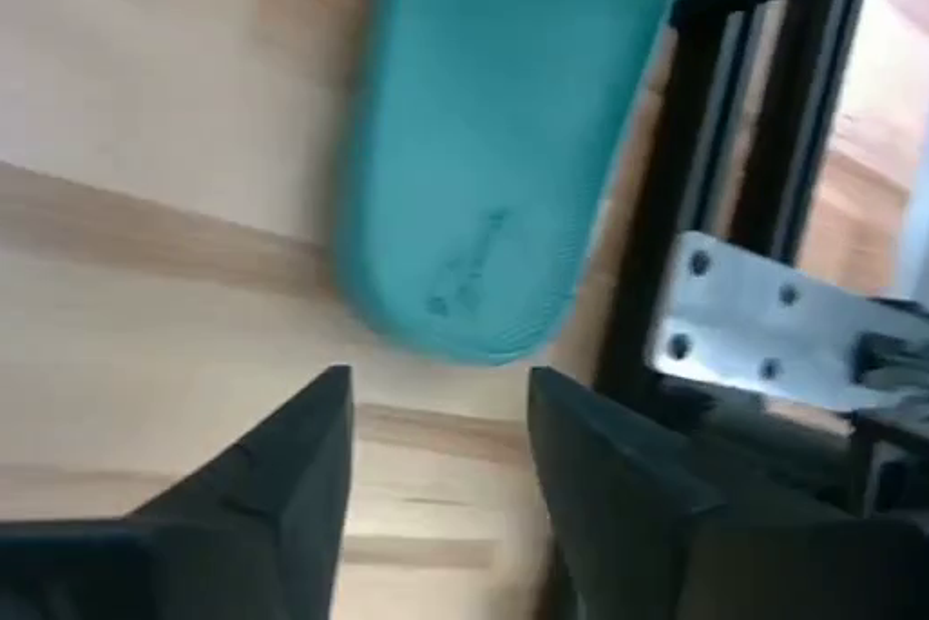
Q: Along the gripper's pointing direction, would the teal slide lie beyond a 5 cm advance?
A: Yes
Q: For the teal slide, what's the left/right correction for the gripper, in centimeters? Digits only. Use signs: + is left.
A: -2.5
